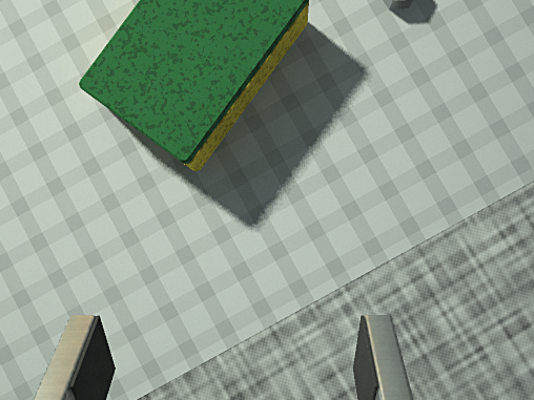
After a 30 centimetres push forward along its pointing axis, is the end effector still shy of the sponge? Reply YES or NO.
NO
After a 30 centimetres push forward along its pointing axis, is the end effector still shy of pixel 229,272? Reply YES or NO.
NO
After a 10 centimetres push forward along its pointing axis, is the end effector still shy of pixel 287,118? Reply YES or NO.
YES
After a 20 centimetres push forward along its pointing axis, is the end effector still shy of pixel 111,346? Reply YES or NO.
NO
Would the gripper have to move left or right to meet the sponge?
left
